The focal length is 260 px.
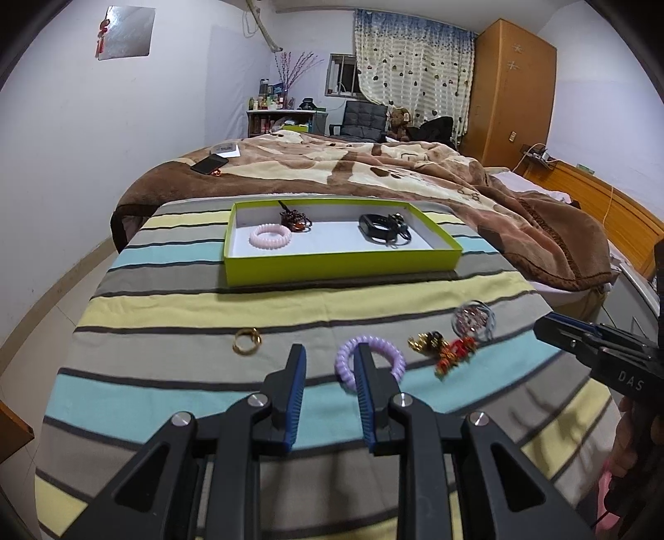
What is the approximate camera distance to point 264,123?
2.225 meters

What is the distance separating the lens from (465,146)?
1964 mm

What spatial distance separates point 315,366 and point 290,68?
121.51 inches

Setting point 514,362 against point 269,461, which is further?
point 514,362

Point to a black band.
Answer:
(379, 227)

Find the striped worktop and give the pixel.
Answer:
(166, 298)

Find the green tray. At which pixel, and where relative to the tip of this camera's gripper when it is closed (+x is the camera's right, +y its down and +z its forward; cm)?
[339, 266], offset (1.1, -5.4, 12.2)

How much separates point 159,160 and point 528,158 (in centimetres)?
268.8

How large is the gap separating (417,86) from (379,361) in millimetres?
2827

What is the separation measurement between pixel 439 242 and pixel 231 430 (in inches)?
13.47

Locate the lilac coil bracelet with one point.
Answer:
(342, 363)

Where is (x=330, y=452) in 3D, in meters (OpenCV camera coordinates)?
(0.001, 0.099, 0.129)

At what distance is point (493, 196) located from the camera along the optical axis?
3.100 feet

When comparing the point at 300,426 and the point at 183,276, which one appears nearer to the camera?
the point at 300,426

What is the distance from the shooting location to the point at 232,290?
23.4 centimetres

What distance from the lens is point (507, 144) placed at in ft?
4.585

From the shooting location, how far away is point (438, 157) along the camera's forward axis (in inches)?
47.67

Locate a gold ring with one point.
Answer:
(246, 342)

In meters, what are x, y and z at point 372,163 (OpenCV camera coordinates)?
(0.188, -0.526, 1.008)

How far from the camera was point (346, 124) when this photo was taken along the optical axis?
7.360 feet

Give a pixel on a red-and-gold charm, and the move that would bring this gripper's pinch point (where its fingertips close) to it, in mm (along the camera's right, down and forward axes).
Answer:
(446,348), offset (101, 19, 66)

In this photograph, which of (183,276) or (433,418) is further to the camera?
(183,276)

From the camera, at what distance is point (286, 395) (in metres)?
0.081
